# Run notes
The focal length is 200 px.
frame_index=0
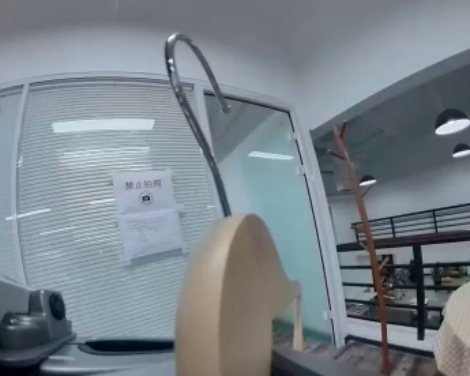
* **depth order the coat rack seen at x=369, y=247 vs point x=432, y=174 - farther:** Point x=432, y=174
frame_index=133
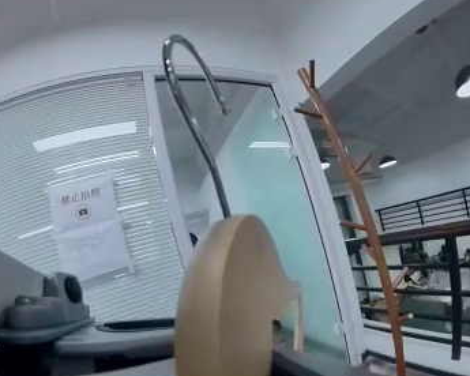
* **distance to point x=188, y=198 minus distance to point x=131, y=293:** 347 cm
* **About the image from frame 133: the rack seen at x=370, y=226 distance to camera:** 54 cm
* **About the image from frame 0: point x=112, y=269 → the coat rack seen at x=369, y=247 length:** 134 cm
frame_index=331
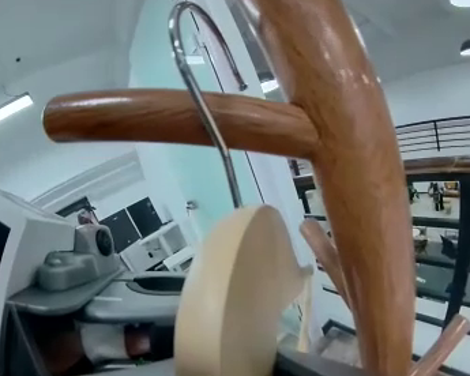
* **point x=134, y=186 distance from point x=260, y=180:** 326 cm
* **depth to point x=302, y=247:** 100 cm
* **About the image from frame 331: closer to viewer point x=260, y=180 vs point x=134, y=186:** Point x=260, y=180
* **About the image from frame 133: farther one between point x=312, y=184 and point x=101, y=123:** Point x=312, y=184
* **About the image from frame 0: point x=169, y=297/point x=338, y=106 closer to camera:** Point x=169, y=297
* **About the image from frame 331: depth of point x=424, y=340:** 62 cm
